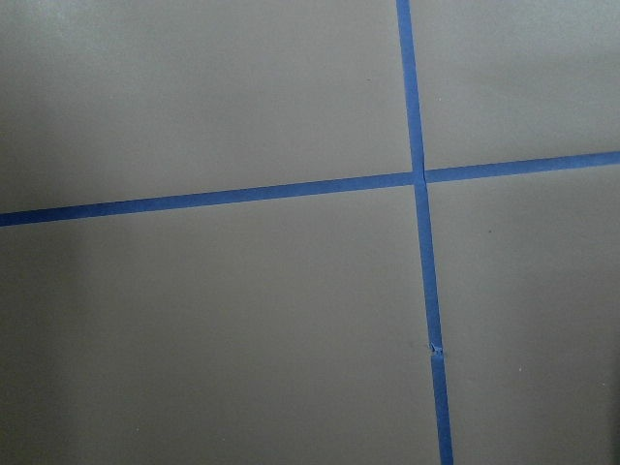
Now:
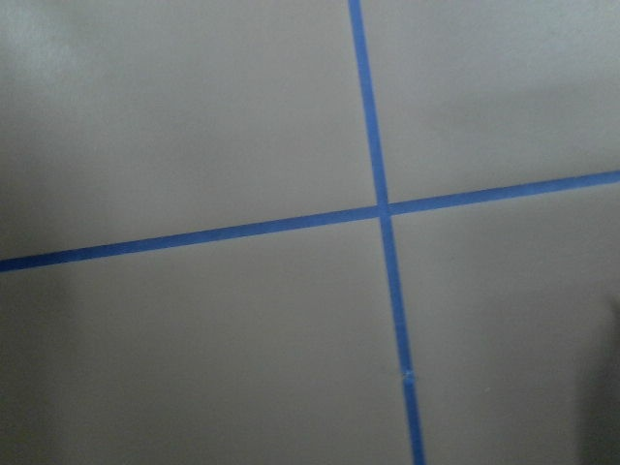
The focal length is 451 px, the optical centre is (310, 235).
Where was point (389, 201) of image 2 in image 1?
[426, 167]
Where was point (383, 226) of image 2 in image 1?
[417, 194]
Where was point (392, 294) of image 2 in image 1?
[424, 267]
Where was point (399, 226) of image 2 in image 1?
[435, 194]
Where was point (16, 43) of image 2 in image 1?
out of view
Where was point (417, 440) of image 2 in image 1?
[442, 418]
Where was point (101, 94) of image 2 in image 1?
[119, 38]
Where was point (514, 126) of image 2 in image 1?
[564, 92]
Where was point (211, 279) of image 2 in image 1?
[233, 243]
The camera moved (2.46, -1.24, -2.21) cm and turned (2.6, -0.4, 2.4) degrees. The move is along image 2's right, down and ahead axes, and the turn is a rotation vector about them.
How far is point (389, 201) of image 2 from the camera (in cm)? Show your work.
In image 1: (426, 167)
Lens distortion: small
Corrected for the turn = (426, 167) rotated by (-2.6, 0.4, -2.4) degrees = (426, 183)
Shift in x = 426 - 389 = 37 px
Pixels from centre = 426 - 310 = 116 px
Depth = (focal length * move right - pixels from centre * move ahead) / shift = (451 * 2.46 - 116 * (-2.21)) / 37 = (1109.46 - (-256.36)) / 37 = 1365.82 / 37 = 36.9 cm
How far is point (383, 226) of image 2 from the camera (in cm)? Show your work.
In image 1: (417, 194)
Lens distortion: small
Corrected for the turn = (417, 194) rotated by (-2.6, 0.4, -2.4) degrees = (419, 210)
Shift in x = 419 - 383 = 36 px
Pixels from centre = 419 - 310 = 109 px
Depth = (focal length * move right - pixels from centre * move ahead) / shift = (451 * 2.46 - 109 * (-2.21)) / 36 = (1109.46 - (-240.89)) / 36 = 1350.35 / 36 = 37.5 cm
